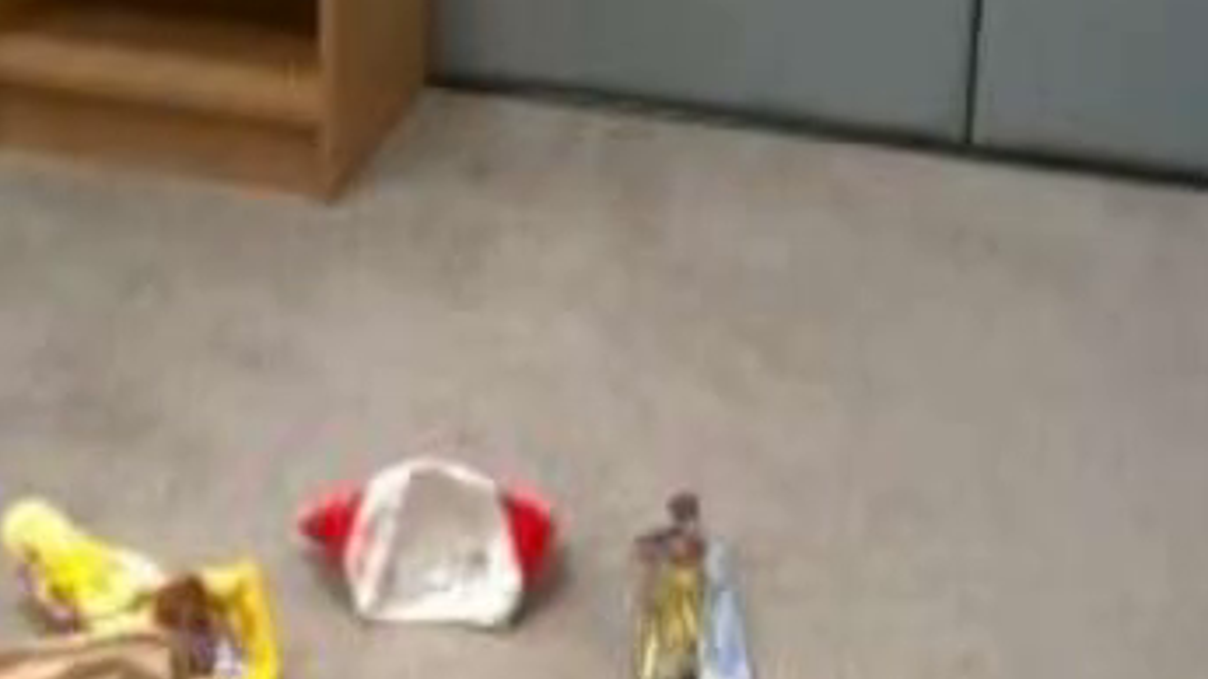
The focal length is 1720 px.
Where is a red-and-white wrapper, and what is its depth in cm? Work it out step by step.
Position in the image: (428, 540)
Endpoints: (302, 533), (546, 549)
Apparent size = sqrt((546 - 302)^2 + (549 - 533)^2) = 245 px
True size: about 14.7 cm
Depth = focal length * true size / apparent size = 1720 * 14.7 / 245 = 103.2 cm
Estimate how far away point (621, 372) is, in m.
1.294
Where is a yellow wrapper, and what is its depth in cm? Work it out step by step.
Position in the image: (243, 652)
Endpoints: (9, 515), (279, 663)
Apparent size = sqrt((279 - 9)^2 + (663 - 515)^2) = 308 px
True size: about 18.1 cm
Depth = focal length * true size / apparent size = 1720 * 18.1 / 308 = 101.1 cm
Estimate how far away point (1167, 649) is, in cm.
101.7
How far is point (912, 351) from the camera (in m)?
1.347
